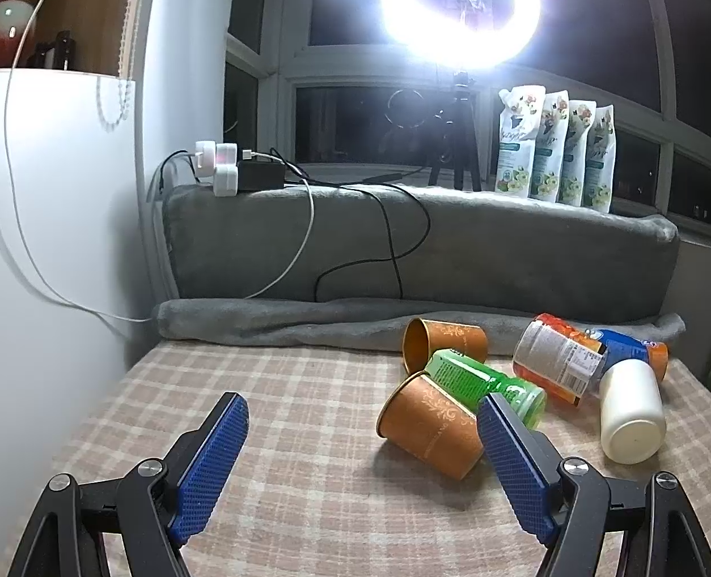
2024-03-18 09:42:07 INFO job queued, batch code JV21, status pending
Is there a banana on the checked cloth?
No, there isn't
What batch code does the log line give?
JV21
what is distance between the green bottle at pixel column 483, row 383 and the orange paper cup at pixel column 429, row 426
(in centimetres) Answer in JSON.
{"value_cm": 7.2}
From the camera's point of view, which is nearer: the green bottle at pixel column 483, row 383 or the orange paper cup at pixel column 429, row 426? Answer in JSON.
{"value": "orange paper cup"}
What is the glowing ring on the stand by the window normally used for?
Lighting photos or videos
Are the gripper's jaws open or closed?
The gripper's jaws are open.
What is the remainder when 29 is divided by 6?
5
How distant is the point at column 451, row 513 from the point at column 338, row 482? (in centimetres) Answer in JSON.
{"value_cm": 9.2}
